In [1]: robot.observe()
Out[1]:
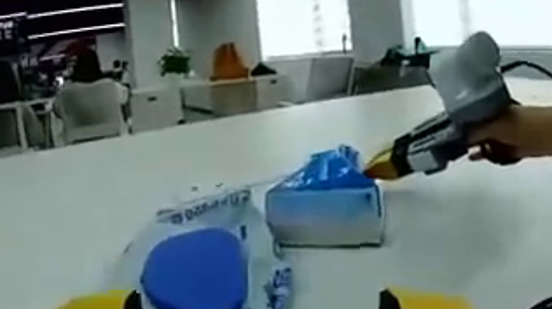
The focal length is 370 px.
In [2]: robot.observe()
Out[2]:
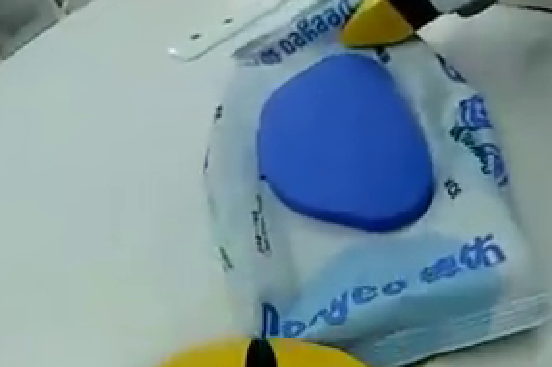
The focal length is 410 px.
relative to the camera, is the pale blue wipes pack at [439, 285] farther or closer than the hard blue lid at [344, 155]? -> closer
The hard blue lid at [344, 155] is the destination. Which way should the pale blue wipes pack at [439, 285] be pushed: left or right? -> left
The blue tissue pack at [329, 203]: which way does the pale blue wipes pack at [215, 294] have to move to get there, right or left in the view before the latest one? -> right
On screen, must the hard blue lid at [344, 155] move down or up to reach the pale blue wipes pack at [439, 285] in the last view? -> down
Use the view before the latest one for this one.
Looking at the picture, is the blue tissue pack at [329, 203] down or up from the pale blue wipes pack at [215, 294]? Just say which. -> up
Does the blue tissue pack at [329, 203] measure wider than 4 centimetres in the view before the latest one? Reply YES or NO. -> YES
